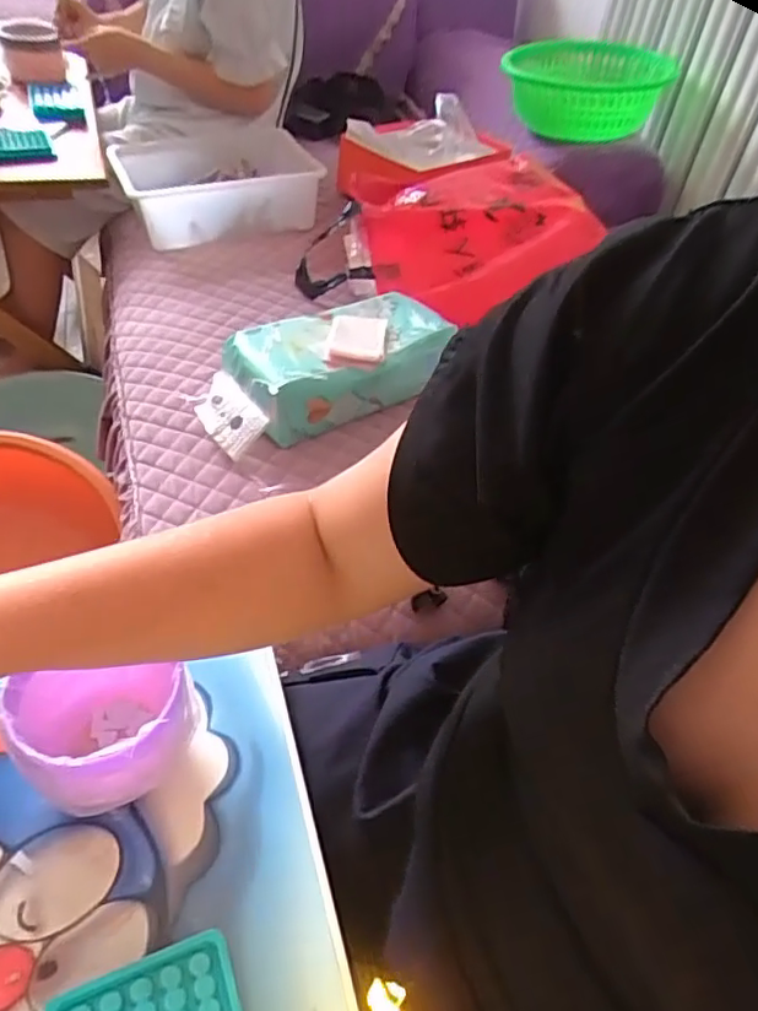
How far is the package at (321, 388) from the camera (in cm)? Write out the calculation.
Endpoints: (250, 399), (449, 323)
Real size ≈ 27.1 cm
Size in the image = √((449 − 250)² + (399 − 323)²) = 213 px
Focal length ≈ 680 px
Distance = focal length × real size ÷ size in the image = 680 × 27.1 ÷ 213 = 86.5 cm
